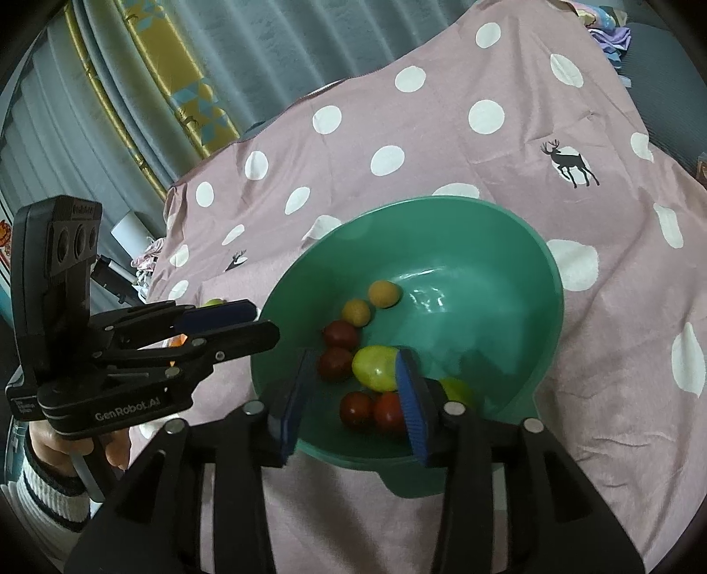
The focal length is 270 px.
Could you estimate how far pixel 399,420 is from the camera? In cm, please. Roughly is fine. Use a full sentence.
From the lens, pixel 399,420 is about 15 centimetres away.
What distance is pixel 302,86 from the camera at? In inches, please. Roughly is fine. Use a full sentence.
In camera coordinates, pixel 302,86 has a depth of 30 inches.
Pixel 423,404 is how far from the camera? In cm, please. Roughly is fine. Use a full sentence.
Looking through the camera, pixel 423,404 is about 8 centimetres away.
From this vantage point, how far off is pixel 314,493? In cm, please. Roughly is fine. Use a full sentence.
In camera coordinates, pixel 314,493 has a depth of 14 centimetres.
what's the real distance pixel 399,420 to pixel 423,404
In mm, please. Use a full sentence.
From pixel 399,420 to pixel 423,404 it is 85 millimetres.
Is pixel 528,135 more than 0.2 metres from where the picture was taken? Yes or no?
Yes.
